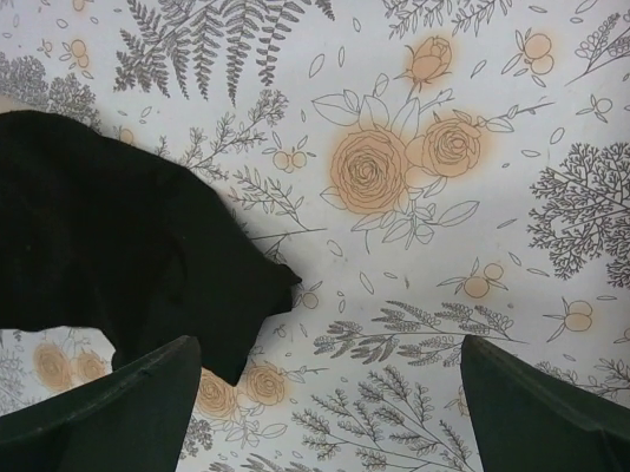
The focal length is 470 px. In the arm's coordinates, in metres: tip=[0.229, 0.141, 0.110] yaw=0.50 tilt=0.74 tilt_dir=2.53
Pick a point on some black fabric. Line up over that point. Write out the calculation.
Black fabric: at (86, 230)
Spot straight below the gripper: (403, 286)
Error right in the image ≈ -0.203 m
Error up in the image ≈ 0.023 m
Image right, in the arm's axes = (cos(yaw), sin(yaw)) = (cos(0.50), sin(0.50)) = (0.878, 0.479)
Image up, in the arm's axes = (-sin(yaw), cos(yaw)) = (-0.479, 0.878)
Move = error right × image right + error up × image up = -0.203 × (0.878, 0.479) + 0.023 × (-0.479, 0.878) = (-0.189, -0.077) m
New position = tip + move = (0.229, 0.141) + (-0.189, -0.077) = (0.040, 0.064) m
Distance to move = √((-0.189)² + (-0.077)²) = 0.204 m
Lined up already (within 0.02 m)? 0.204 ≥ 0.02, so no
